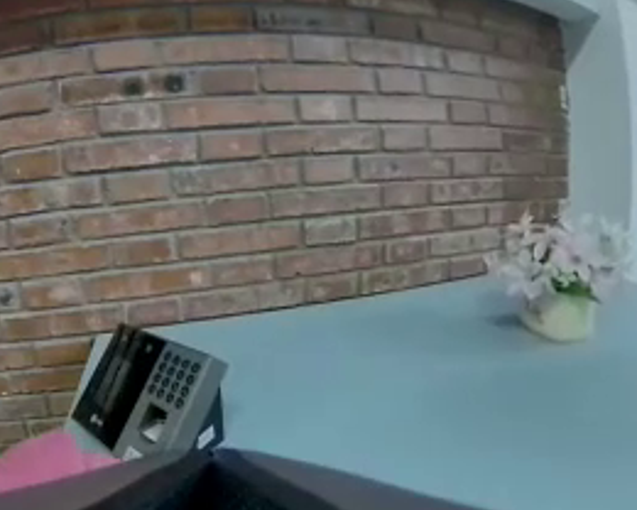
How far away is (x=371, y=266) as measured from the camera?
789 mm

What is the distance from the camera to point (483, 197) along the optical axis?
882mm

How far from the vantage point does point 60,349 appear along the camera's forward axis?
0.561 m

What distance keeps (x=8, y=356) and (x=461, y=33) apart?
117.9cm

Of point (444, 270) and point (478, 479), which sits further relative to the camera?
point (444, 270)

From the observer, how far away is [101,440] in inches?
11.83

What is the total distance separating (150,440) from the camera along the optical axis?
0.939 feet

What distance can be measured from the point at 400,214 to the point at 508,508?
0.599m

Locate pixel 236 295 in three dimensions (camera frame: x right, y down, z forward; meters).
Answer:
(-0.153, 0.077, 0.684)

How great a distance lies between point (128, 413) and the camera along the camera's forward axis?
0.308 meters

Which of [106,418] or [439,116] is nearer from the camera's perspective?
[106,418]

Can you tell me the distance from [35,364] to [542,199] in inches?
49.34

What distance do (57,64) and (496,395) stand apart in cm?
81.2

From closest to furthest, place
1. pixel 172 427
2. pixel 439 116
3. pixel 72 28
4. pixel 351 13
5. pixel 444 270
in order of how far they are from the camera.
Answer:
pixel 172 427
pixel 72 28
pixel 351 13
pixel 439 116
pixel 444 270

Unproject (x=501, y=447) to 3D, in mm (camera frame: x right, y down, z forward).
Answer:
(190, 187, 346)

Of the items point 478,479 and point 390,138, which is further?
point 390,138

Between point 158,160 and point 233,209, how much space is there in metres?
0.162

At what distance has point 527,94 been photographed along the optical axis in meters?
0.896

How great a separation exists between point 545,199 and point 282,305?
2.513 feet

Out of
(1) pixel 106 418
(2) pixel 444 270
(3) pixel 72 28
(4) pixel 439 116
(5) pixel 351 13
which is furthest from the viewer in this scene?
(2) pixel 444 270

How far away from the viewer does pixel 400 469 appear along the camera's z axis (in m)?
0.325

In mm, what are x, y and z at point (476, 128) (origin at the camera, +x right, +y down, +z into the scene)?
(372, -286, 843)

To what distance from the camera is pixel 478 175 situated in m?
0.865
